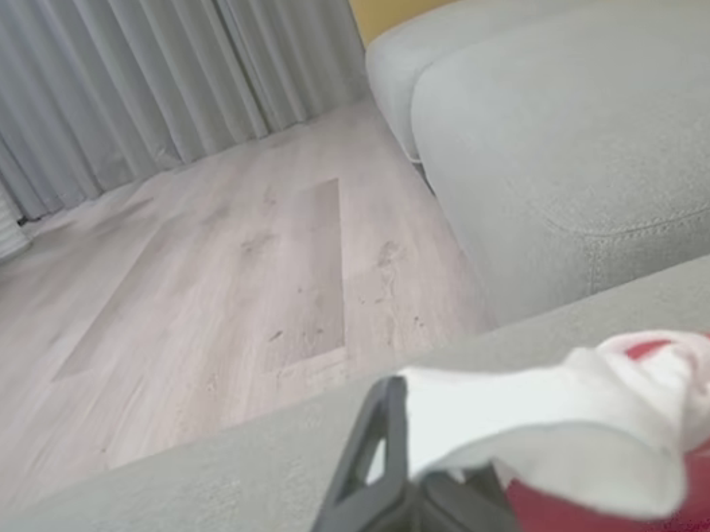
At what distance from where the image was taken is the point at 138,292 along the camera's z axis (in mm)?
1962

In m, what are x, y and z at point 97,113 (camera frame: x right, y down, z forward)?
(-1.326, -0.780, 3.655)

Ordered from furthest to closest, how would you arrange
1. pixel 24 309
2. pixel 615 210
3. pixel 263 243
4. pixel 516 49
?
pixel 24 309 → pixel 263 243 → pixel 516 49 → pixel 615 210

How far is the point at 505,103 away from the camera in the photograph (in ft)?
2.936

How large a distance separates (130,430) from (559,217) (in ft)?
3.106

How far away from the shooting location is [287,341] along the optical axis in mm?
1326

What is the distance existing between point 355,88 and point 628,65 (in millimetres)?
2934

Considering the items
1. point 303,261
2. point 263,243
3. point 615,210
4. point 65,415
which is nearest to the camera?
point 615,210

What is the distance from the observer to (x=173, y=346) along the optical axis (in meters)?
1.507

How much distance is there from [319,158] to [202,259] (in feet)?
2.758

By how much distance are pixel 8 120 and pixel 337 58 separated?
173.0 centimetres

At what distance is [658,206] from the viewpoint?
509mm

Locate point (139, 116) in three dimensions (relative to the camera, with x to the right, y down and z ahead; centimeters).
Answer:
(-111.6, -77.1, 366.7)

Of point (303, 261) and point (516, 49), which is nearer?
point (516, 49)

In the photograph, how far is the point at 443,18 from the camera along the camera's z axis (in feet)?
6.905

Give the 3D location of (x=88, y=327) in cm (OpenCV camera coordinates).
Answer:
(-71.3, 17.1, 183.0)

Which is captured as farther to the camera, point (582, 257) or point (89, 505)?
point (582, 257)

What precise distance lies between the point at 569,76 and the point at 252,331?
85.4 cm

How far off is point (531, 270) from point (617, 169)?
11.5 centimetres

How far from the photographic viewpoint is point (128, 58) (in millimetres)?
3561

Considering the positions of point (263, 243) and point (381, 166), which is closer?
point (263, 243)

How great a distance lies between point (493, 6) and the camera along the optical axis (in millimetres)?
1978

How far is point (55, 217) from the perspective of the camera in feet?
11.992
